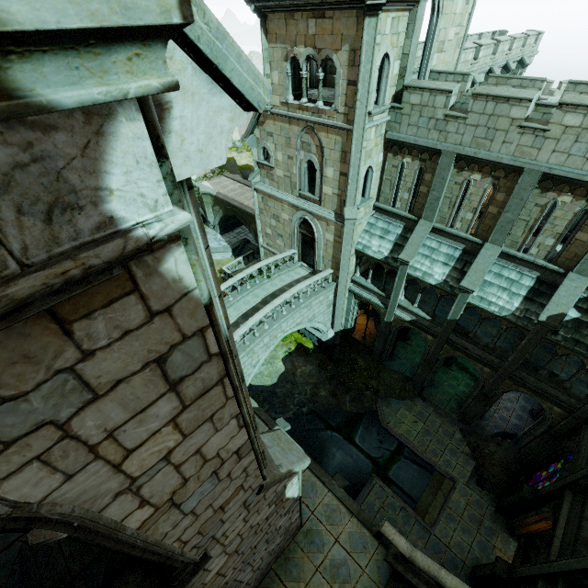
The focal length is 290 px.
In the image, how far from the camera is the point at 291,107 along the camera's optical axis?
47.6 ft

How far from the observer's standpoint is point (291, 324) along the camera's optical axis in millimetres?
17062

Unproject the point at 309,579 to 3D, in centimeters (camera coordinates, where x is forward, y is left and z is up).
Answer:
(909, -47, -882)

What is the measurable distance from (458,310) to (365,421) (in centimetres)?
929

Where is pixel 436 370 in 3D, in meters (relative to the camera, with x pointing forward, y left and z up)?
(18.73, -9.10, -4.89)

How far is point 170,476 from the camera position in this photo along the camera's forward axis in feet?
8.24

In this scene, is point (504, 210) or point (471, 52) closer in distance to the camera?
point (504, 210)

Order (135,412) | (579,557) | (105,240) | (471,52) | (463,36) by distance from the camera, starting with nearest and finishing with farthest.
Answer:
(105,240) < (135,412) < (579,557) < (463,36) < (471,52)

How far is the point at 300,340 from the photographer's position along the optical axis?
74.8 ft

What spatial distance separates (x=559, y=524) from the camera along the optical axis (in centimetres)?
1058

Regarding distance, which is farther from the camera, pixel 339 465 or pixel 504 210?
pixel 339 465

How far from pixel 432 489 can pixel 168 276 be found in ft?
65.6

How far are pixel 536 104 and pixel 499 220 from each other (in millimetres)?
5173

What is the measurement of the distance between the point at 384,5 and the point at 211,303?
44.3 feet

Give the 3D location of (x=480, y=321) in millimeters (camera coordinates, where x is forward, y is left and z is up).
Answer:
(14680, -9289, -1353)

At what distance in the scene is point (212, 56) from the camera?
46.9 inches

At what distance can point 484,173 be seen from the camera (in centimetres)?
1238

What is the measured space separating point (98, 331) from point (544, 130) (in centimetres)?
1445

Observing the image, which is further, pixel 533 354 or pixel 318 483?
pixel 533 354

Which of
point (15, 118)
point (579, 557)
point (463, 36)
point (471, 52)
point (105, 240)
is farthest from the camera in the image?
point (471, 52)

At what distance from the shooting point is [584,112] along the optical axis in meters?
9.44

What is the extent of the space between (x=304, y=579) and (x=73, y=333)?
1169 centimetres

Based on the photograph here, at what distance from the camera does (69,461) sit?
167 cm
